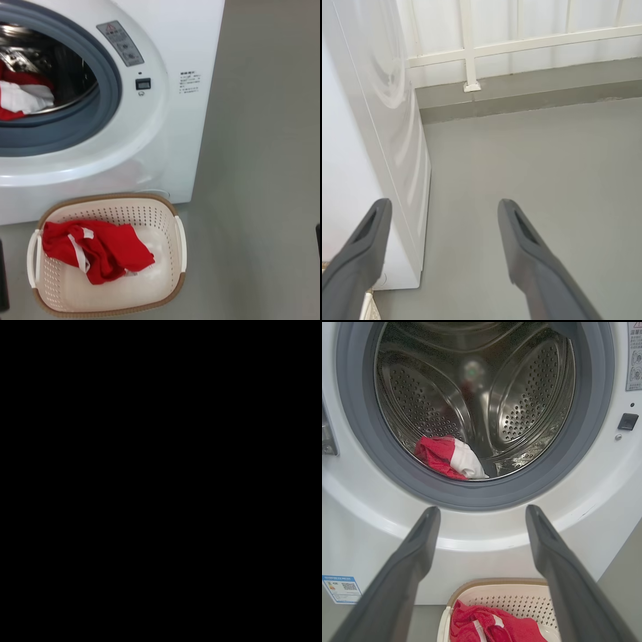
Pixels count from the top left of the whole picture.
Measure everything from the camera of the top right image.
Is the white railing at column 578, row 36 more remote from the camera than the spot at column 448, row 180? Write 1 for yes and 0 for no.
1

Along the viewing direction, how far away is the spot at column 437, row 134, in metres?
1.139 metres.

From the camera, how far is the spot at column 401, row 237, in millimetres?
437 millimetres.

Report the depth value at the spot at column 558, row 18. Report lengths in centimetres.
128.0 centimetres.

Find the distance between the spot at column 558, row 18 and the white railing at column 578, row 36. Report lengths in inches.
4.5 inches.

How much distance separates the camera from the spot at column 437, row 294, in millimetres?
539 millimetres.

